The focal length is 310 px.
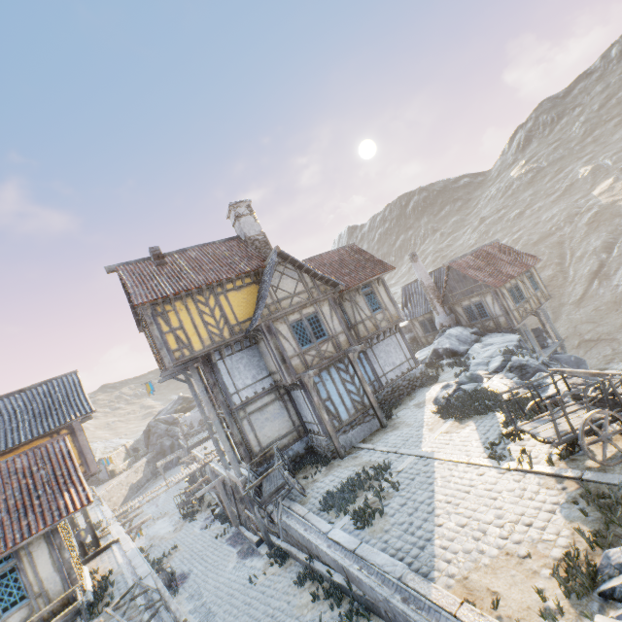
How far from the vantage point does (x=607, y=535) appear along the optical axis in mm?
5277

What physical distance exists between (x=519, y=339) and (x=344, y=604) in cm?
1580

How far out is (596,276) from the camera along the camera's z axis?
130 ft

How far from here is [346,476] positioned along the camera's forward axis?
39.4ft

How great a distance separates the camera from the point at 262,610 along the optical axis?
32.7ft

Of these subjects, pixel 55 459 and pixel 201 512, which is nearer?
pixel 55 459

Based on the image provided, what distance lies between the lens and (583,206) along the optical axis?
5394cm

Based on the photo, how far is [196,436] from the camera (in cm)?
4344

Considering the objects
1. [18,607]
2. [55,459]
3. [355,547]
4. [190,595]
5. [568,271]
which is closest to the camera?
[355,547]

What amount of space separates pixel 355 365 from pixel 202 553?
14.9 meters

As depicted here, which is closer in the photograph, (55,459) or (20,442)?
(55,459)

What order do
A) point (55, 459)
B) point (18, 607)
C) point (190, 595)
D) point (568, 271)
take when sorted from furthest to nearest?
point (568, 271) > point (190, 595) > point (55, 459) > point (18, 607)

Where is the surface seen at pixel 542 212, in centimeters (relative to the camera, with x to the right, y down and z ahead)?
(4679, -1991, 6278)

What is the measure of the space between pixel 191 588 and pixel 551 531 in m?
16.9

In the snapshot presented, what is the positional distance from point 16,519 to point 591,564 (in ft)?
56.0

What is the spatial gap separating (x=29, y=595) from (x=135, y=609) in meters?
4.27

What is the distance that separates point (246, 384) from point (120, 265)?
877 cm

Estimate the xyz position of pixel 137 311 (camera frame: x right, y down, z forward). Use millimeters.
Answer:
(-9396, 26, 16844)

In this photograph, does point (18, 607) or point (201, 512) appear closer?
point (18, 607)

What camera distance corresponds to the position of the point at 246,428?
14.9 m

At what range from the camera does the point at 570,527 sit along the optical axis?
5938mm

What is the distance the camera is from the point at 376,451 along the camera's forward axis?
12.9 metres

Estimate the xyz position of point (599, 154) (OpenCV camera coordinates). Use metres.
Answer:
(60.52, -32.96, 65.31)
